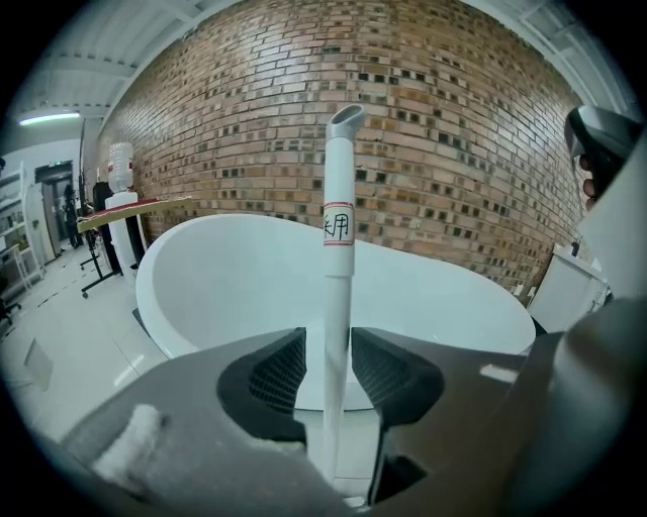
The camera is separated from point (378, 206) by 66 centimetres.
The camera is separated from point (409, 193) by 61 centimetres.
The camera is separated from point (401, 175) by 58 centimetres.
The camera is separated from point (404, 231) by 68 centimetres.
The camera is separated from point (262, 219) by 63 centimetres.
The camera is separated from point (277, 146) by 61 centimetres.
